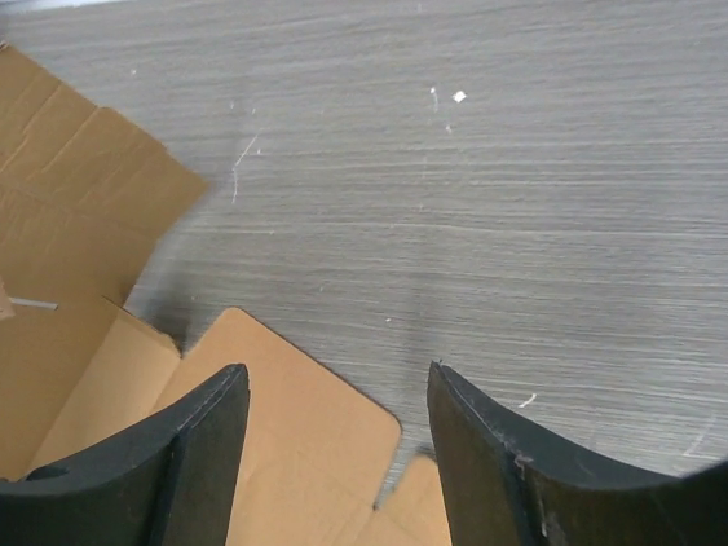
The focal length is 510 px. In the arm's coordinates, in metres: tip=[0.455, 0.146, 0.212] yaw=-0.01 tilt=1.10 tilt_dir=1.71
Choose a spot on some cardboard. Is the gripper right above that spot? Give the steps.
Cardboard: pixel (56, 194)
Where the gripper would land: (420, 396)
Error right in the image ≈ -0.180 m
Error up in the image ≈ 0.106 m
Image right, in the arm's axes = (cos(yaw), sin(yaw)) = (cos(-0.01), sin(-0.01)) = (1.000, -0.010)
Image up, in the arm's axes = (-sin(yaw), cos(yaw)) = (0.010, 1.000)
Move = error right × image right + error up × image up = -0.180 × (1.000, -0.010) + 0.106 × (0.010, 1.000) = (-0.179, 0.108) m
New position = tip + move = (0.455, 0.146) + (-0.179, 0.108) = (0.276, 0.254) m
Distance to move = √((-0.179)² + 0.108²) = 0.209 m
Lined up (within 0.02 m)? 0.209 ≥ 0.02, so no
